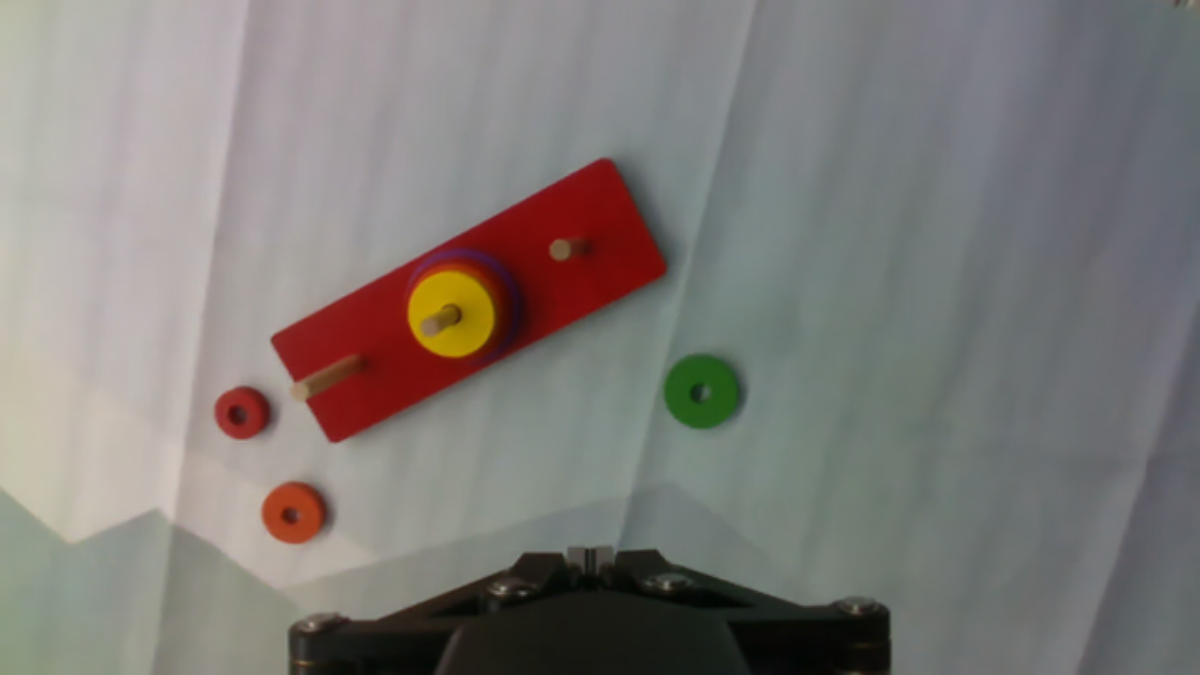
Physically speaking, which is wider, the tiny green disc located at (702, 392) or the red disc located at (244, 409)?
the tiny green disc
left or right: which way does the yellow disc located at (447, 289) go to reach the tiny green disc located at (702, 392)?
right
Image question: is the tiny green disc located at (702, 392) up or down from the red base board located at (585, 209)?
down
